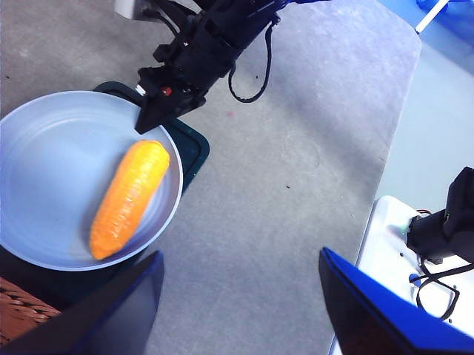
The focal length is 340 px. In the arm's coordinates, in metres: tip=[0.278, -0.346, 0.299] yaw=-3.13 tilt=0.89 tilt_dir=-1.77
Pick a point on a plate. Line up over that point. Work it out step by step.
Plate: at (64, 140)
Going straight down, the gripper lands at: (177, 328)
Error right in the image ≈ -0.151 m
Error up in the image ≈ 0.196 m
Image right, in the arm's axes = (cos(yaw), sin(yaw)) = (cos(-3.13), sin(-3.13)) = (-1.000, -0.012)
Image up, in the arm's axes = (-sin(yaw), cos(yaw)) = (0.012, -1.000)
Move = error right · image right + error up · image up = -0.151 · (-1.000, -0.012) + 0.196 · (0.012, -1.000) = (0.153, -0.194) m
Target = tip + move = (0.278, -0.346) + (0.153, -0.194) = (0.431, -0.540) m
Length of the move = √(0.153² + (-0.194)²) = 0.247 m
Already lined up (within 0.02 m)? 0.247 ≥ 0.02, so no
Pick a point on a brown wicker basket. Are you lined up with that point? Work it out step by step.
Brown wicker basket: at (22, 310)
Going straight down, the gripper lands at: (177, 328)
Error right in the image ≈ -0.130 m
Error up in the image ≈ 0.005 m
Image right, in the arm's axes = (cos(yaw), sin(yaw)) = (cos(-3.13), sin(-3.13)) = (-1.000, -0.012)
Image up, in the arm's axes = (-sin(yaw), cos(yaw)) = (0.012, -1.000)
Move = error right · image right + error up · image up = -0.130 · (-1.000, -0.012) + 0.005 · (0.012, -1.000) = (0.130, -0.003) m
Target = tip + move = (0.278, -0.346) + (0.130, -0.003) = (0.408, -0.349) m
Length of the move = √(0.130² + (-0.003)²) = 0.130 m
Lined up (within 0.02 m)? 0.130 ≥ 0.02, so no
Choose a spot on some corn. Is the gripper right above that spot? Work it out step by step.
Corn: at (142, 169)
Going straight down, the gripper lands at: (177, 328)
Error right in the image ≈ -0.057 m
Error up in the image ≈ 0.153 m
Image right, in the arm's axes = (cos(yaw), sin(yaw)) = (cos(-3.13), sin(-3.13)) = (-1.000, -0.012)
Image up, in the arm's axes = (-sin(yaw), cos(yaw)) = (0.012, -1.000)
Move = error right · image right + error up · image up = -0.057 · (-1.000, -0.012) + 0.153 · (0.012, -1.000) = (0.059, -0.152) m
Target = tip + move = (0.278, -0.346) + (0.059, -0.152) = (0.337, -0.498) m
Length of the move = √(0.059² + (-0.152)²) = 0.163 m
Lined up (within 0.02 m)? 0.163 ≥ 0.02, so no
